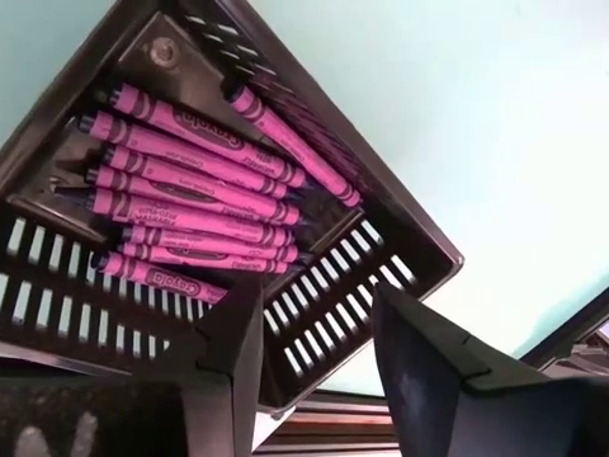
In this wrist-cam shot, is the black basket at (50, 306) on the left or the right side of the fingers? left
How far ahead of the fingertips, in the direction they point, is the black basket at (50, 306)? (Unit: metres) about 0.017 metres
